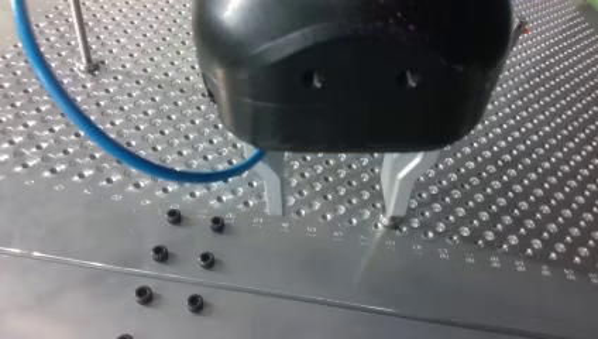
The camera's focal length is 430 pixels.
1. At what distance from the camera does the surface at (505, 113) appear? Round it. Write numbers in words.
Forty-seven centimetres
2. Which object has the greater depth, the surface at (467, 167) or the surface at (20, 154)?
The surface at (467, 167)
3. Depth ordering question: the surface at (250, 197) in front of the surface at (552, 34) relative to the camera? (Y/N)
Y
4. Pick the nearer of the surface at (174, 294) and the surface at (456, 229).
The surface at (174, 294)
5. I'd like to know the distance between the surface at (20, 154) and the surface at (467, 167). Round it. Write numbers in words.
Thirty-seven centimetres
